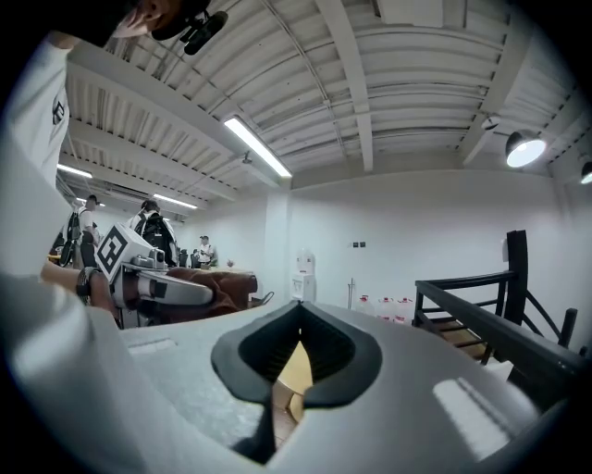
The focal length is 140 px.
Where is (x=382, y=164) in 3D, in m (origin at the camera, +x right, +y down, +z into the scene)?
(1.403, -1.178, 2.039)

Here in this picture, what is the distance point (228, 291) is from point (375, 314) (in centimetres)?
232.5

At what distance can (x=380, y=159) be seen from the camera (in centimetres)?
205.8

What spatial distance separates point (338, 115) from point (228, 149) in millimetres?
1489

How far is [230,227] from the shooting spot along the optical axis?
349.9cm

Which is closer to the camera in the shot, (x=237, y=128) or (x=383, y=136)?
(x=237, y=128)

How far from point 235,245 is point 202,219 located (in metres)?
2.133

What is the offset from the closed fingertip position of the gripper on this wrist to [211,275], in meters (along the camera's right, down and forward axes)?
(-0.121, 0.008, 0.071)

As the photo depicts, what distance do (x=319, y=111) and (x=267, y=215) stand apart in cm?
202.9

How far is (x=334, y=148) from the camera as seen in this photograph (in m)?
2.027

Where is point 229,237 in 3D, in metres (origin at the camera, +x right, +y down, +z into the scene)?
(-1.868, 0.110, 3.467)

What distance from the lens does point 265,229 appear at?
2993 millimetres

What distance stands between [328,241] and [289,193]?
4.016ft

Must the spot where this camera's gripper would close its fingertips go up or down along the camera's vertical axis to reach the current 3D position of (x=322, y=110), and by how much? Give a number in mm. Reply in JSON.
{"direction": "up", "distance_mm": 1543}

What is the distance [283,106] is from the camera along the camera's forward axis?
52.34 inches

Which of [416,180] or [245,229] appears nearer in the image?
[416,180]

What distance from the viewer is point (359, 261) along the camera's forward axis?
6.918ft

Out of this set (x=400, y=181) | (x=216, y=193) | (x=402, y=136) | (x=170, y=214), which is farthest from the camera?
(x=170, y=214)

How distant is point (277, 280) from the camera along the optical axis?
98.61 inches

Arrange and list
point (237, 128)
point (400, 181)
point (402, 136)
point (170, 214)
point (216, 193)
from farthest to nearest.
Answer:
point (170, 214)
point (216, 193)
point (400, 181)
point (402, 136)
point (237, 128)

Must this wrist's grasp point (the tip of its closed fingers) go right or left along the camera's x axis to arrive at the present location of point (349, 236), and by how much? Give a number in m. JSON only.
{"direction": "right", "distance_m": 0.814}

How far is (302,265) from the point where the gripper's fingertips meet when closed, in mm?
2246

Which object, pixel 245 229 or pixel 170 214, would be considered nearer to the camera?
pixel 245 229

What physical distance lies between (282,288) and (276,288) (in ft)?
0.475

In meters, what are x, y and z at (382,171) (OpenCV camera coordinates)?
(1.379, -1.034, 2.032)

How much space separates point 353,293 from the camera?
2.059 meters

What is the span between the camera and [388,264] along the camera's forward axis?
6.188ft
